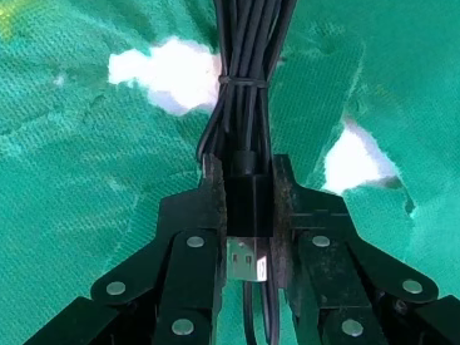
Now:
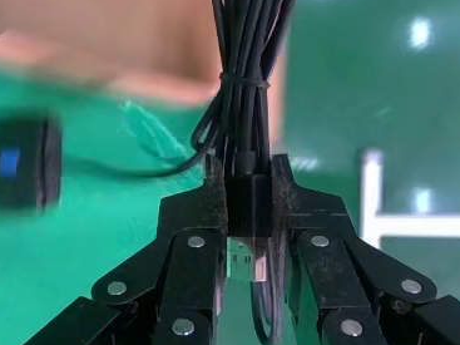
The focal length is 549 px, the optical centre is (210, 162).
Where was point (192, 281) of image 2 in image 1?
on the gripper
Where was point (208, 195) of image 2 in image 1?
on the gripper
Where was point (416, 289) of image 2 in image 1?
on the gripper
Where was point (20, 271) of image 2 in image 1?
out of view
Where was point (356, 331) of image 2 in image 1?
on the gripper
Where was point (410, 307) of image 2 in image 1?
on the gripper
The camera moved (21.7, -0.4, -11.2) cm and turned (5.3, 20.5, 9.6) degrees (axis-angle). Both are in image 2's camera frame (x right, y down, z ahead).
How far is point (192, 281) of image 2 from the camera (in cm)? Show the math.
Same point in image 1: it moves with the camera, so can't triangulate
Depth by eye ≈ 10.0 cm
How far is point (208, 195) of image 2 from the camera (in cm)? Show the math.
Same point in image 1: it moves with the camera, so can't triangulate
Depth by eye ≈ 13.3 cm
